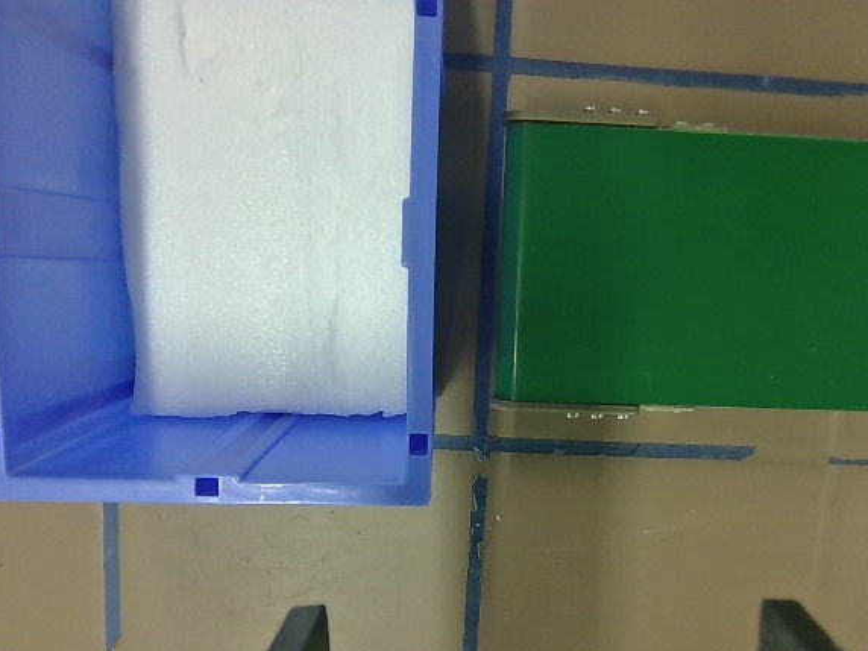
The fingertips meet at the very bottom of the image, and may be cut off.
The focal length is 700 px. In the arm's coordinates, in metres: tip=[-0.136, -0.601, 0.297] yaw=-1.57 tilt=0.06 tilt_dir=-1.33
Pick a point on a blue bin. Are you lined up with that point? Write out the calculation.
Blue bin: pixel (70, 440)
Where the gripper would land: (480, 409)
Gap right in the picture ≈ -0.214 m
Gap up in the picture ≈ 0.005 m, after correcting for the viewing angle (in raw pixels, the point is below the landing spot)
Picture right, in the arm's axes = (cos(yaw), sin(yaw)) = (cos(-1.57), sin(-1.57)) = (0.001, -1.000)
Picture up, in the arm's axes = (-sin(yaw), cos(yaw)) = (1.000, 0.001)
Move = gap right × picture right + gap up × picture up = -0.214 × (0.001, -1.000) + 0.005 × (1.000, 0.001) = (0.005, 0.214) m
New position = tip + move = (-0.136, -0.601) + (0.005, 0.214) = (-0.131, -0.387) m
Length of the move = √(0.005² + 0.214²) = 0.214 m
Lined up (within 0.02 m)? 0.214 ≥ 0.02, so no
